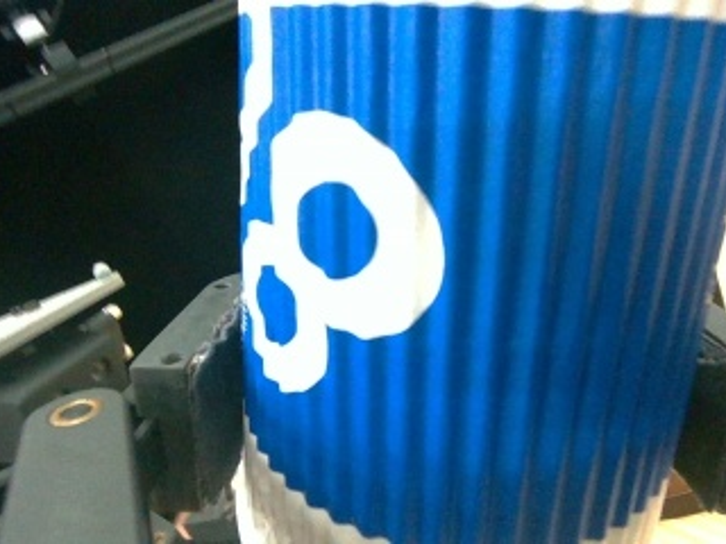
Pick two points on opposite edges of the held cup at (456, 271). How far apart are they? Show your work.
Physical span ≈ 5.7 cm
Opposite edges: (243, 271), (711, 271)
Apparent span = 711 − 243 = 468 px
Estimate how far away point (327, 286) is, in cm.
5.3
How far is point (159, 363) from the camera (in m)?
0.065
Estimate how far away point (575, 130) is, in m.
0.045
